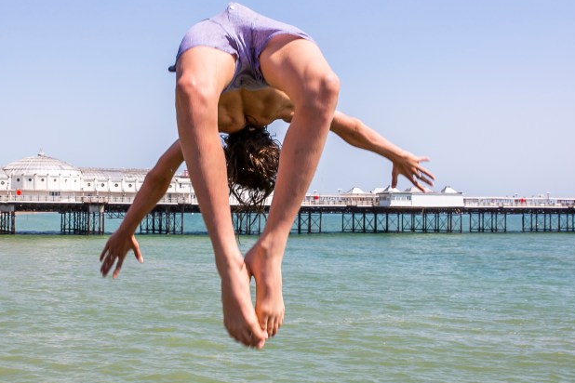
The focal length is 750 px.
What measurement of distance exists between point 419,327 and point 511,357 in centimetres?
393

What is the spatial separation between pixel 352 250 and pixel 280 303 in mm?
52203

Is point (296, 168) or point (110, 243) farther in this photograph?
point (110, 243)

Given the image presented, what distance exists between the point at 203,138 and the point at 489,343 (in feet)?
57.3

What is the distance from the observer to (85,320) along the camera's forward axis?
20666 millimetres

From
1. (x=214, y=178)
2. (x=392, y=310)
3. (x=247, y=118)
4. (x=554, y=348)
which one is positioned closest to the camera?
(x=214, y=178)

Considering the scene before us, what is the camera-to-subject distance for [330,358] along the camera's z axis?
15.8 meters

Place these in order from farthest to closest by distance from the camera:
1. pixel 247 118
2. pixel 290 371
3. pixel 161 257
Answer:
pixel 161 257 → pixel 290 371 → pixel 247 118

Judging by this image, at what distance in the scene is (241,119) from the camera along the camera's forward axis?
2.52 metres

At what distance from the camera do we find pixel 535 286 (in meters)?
31.9

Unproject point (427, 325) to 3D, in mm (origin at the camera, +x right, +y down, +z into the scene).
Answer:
(3809, 3674, 20667)

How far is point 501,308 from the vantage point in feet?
81.8

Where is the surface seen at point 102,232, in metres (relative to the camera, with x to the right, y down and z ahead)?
(-16.77, 3.75, 66.95)

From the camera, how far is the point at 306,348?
55.6 ft

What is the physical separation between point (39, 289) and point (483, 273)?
21.7 metres

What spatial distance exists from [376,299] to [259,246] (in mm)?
24526

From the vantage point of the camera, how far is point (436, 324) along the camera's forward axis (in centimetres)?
2091

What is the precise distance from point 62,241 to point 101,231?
8.67m

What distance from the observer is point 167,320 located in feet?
67.2

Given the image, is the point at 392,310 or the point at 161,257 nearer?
the point at 392,310

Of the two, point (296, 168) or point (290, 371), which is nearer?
point (296, 168)

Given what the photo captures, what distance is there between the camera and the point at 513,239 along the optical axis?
7495 centimetres

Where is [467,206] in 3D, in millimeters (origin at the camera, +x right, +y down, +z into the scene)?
(18273, 1595, 77916)
